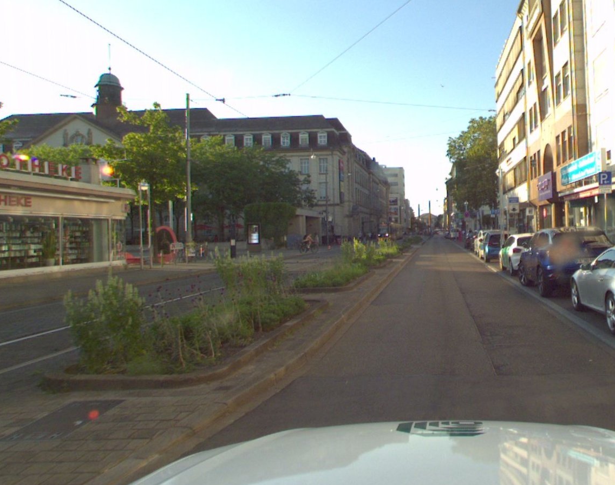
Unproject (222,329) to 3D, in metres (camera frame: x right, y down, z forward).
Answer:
(-1.02, 1.13, 7.45)

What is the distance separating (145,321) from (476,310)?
20.5 ft

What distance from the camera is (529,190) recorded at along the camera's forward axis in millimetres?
35641

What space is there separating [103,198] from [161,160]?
6.99 m

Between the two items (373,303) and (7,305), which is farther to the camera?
(7,305)

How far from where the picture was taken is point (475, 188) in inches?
2659

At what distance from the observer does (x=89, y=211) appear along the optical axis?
88.1 feet

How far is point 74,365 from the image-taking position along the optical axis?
6440 mm

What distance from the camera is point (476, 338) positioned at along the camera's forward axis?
745 cm

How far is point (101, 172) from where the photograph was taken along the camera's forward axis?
30388mm

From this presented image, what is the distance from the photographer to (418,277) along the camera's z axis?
59.8ft

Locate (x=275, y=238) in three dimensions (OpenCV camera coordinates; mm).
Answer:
(-2826, -428, 58856)

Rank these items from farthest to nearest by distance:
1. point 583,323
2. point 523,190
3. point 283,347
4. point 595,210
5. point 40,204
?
point 523,190
point 40,204
point 595,210
point 583,323
point 283,347

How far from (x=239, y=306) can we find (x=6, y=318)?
7.38 meters

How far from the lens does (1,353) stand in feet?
28.6

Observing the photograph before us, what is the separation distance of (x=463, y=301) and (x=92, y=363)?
25.3 feet

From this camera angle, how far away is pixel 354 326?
8.97 meters

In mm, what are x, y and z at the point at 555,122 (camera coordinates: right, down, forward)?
(13849, -6638, 26907)

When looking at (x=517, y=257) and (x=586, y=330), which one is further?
(x=517, y=257)

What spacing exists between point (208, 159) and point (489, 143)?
36132 mm

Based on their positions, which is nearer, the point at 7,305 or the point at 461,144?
the point at 7,305

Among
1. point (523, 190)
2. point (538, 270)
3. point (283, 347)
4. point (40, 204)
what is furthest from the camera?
point (523, 190)

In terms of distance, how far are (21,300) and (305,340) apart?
1242 cm
